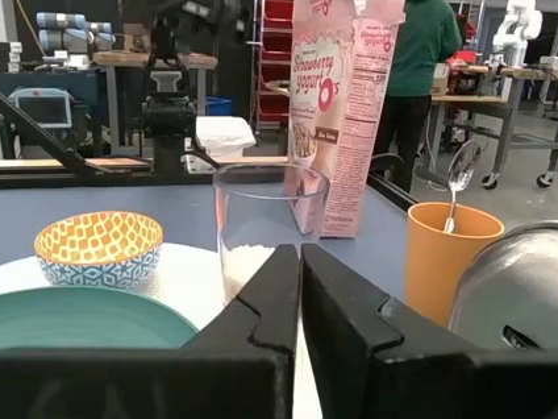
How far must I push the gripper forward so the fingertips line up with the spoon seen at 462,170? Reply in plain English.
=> 28.1 centimeters.
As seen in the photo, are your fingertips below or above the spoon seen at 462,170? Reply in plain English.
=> In the photo, the fingertips are below the spoon seen at 462,170.
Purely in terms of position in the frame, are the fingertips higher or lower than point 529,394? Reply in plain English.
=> In the frame, the fingertips appear higher than point 529,394.
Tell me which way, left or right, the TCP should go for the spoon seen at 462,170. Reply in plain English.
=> The answer is right.
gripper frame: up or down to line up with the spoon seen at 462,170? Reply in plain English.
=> Move the gripper down.
